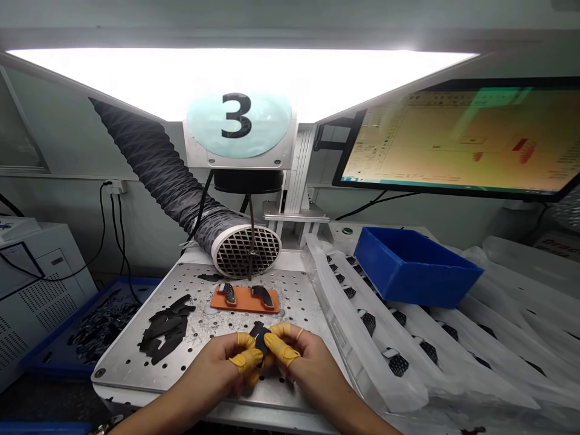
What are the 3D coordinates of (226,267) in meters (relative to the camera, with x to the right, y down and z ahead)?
(-0.133, 0.141, 0.383)

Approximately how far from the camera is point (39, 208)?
30.26 inches

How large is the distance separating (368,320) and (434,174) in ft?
1.372

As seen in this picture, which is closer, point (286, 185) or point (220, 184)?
point (220, 184)

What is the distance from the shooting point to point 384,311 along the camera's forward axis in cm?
36.0

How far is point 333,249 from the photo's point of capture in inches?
21.18

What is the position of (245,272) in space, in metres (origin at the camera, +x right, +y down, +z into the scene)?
(-0.098, 0.162, 0.414)

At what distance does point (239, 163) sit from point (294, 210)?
39.8 cm

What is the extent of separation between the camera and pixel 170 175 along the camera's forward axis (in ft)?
1.507

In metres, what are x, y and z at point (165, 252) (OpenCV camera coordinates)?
(-0.850, 0.326, 1.143)

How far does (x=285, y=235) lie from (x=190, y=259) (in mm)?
354

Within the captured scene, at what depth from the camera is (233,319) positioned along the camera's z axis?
0.312m

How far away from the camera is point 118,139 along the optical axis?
0.404 metres

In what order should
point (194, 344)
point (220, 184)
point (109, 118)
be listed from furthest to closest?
point (109, 118), point (194, 344), point (220, 184)

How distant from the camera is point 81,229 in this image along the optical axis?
76.9cm

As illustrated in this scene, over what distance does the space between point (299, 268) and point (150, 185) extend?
0.504 meters

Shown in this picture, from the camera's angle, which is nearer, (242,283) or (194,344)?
(194,344)

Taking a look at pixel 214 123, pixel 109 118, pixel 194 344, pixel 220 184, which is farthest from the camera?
pixel 109 118

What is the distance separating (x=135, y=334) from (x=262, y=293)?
21.9 centimetres

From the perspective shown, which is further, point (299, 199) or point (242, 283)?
point (299, 199)

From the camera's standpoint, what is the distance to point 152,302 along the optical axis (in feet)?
1.000

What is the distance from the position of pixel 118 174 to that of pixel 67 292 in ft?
2.596

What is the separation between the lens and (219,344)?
21.3 centimetres
